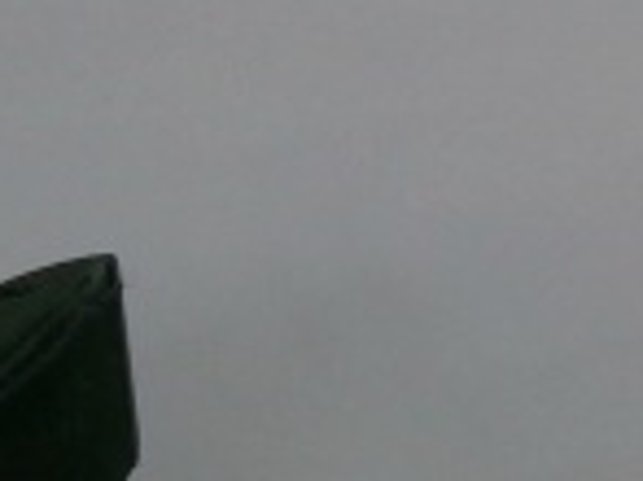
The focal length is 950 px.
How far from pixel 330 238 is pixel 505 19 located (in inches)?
4.72

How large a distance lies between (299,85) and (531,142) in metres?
0.067

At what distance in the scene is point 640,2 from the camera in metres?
0.320

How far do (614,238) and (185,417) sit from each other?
114mm

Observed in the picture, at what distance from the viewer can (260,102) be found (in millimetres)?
266

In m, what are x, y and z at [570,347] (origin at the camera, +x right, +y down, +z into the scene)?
(0.056, 0.024, 0.207)

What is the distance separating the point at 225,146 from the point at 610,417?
12.0 cm

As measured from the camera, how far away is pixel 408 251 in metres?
0.227

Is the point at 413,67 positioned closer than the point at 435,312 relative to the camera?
No

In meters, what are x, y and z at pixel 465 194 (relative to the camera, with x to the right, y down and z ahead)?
(0.038, -0.012, 0.242)

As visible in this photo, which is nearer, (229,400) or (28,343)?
(28,343)

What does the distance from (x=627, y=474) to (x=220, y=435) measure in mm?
81

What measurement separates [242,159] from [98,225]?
0.134 ft

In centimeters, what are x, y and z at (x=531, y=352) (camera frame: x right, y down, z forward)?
(4.7, 2.5, 20.6)

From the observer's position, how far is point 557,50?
29.5 centimetres

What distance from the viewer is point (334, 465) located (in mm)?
185

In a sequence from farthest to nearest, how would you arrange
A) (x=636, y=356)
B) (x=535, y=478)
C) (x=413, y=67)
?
(x=413, y=67) > (x=636, y=356) > (x=535, y=478)

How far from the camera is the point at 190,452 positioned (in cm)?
18.6

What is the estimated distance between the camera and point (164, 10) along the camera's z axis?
0.295 meters

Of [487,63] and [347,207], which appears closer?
[347,207]

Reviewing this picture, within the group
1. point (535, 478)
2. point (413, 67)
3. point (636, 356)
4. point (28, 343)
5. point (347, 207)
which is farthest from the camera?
point (413, 67)

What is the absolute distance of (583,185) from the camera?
0.248 meters

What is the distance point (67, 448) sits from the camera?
8.0cm
